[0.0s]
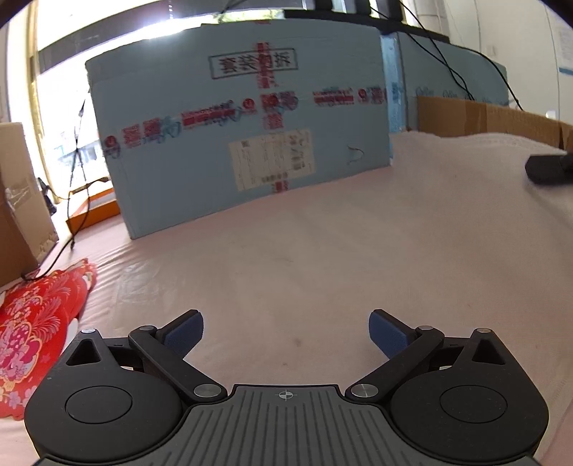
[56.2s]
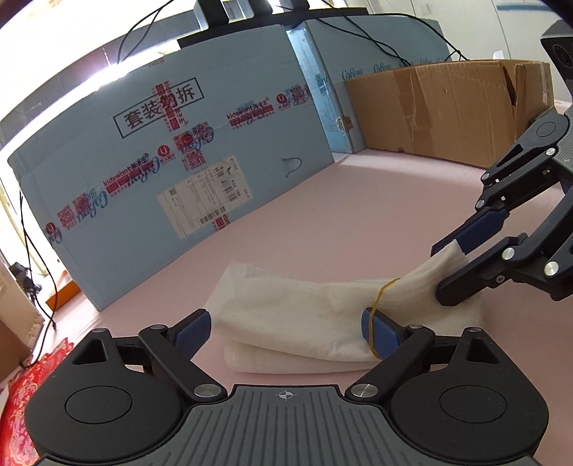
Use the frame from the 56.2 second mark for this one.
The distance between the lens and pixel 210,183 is 15 inches.
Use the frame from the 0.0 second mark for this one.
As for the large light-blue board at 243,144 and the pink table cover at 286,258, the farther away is the large light-blue board.
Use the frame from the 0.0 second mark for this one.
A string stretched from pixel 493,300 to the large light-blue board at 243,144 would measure 14 inches.
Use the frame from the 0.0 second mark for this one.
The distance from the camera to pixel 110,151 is 11 inches.
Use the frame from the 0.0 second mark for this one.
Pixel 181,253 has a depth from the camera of 12 inches.
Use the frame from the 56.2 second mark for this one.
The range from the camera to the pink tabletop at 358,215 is 11 inches.
